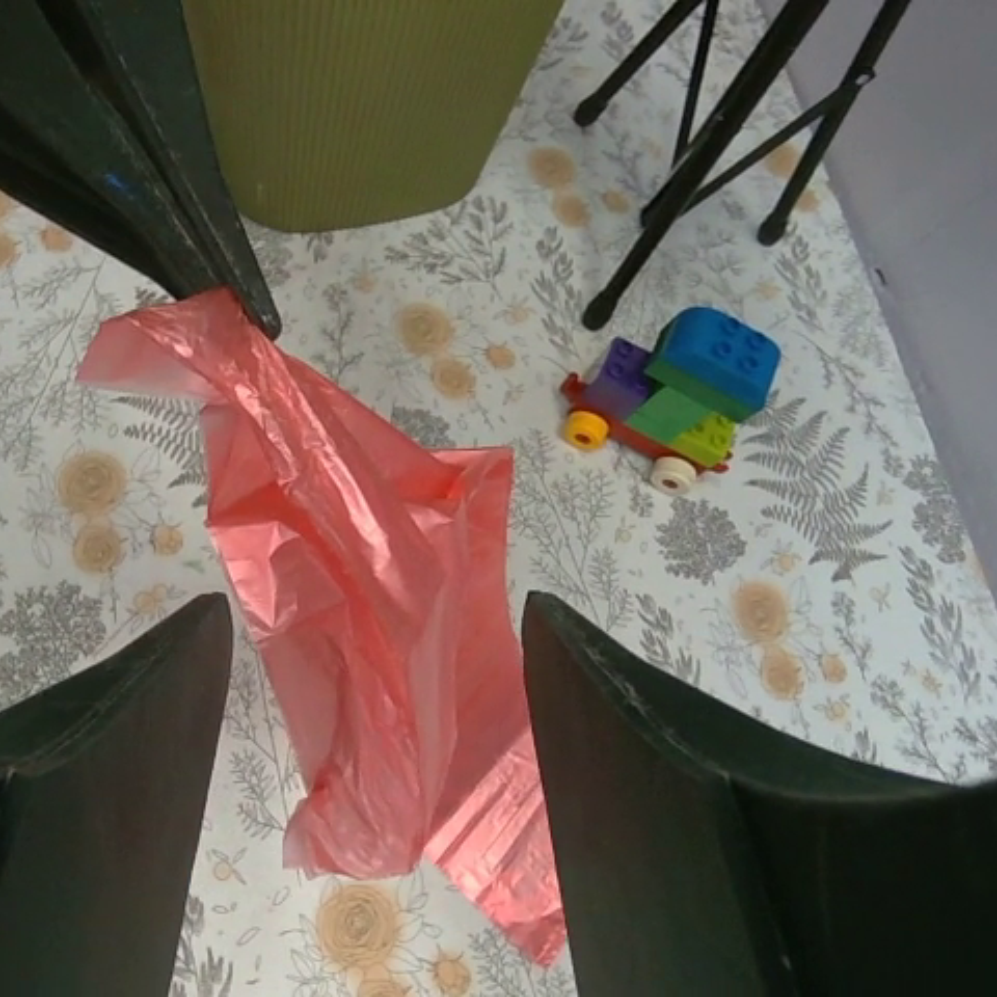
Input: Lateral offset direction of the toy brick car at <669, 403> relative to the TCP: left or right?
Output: Right
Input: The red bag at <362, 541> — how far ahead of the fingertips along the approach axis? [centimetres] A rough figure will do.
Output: 3cm
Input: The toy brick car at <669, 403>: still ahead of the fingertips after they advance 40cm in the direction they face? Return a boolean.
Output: False
